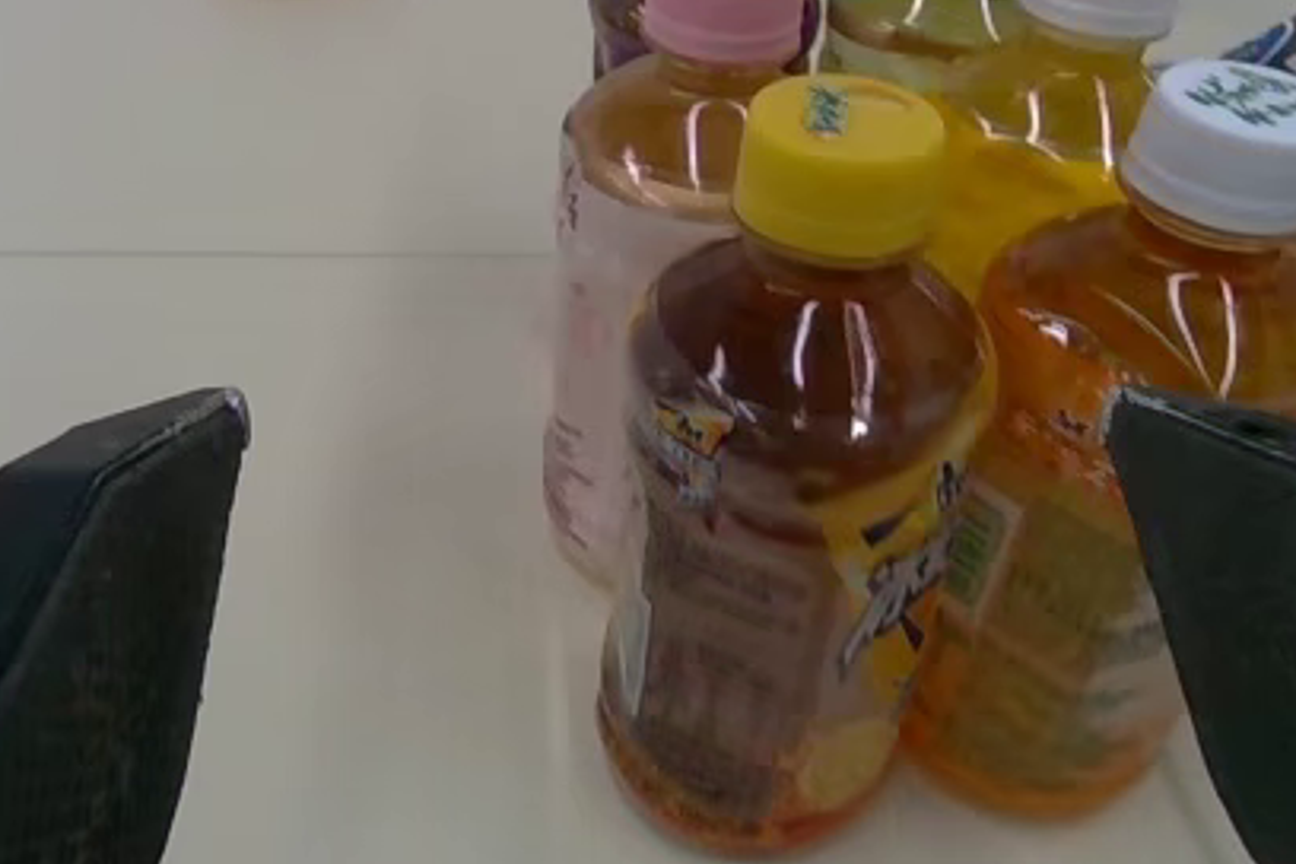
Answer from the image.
breadth of the yellow-capped bottle ... 5.5 cm.
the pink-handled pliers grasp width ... No pink-handled pliers visible.
white-capped orange bottle (x, y) ... <1049, 557>
